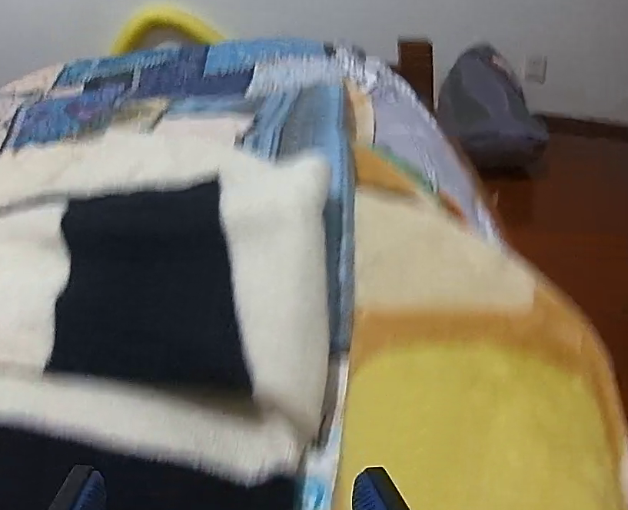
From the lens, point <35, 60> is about 1.377 metres away.
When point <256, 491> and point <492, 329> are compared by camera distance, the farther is point <492, 329>.
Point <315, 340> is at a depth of 0.214 metres.
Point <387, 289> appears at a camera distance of 0.254 metres.
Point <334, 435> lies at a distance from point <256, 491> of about 0.047 metres.
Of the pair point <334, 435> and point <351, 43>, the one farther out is point <351, 43>.
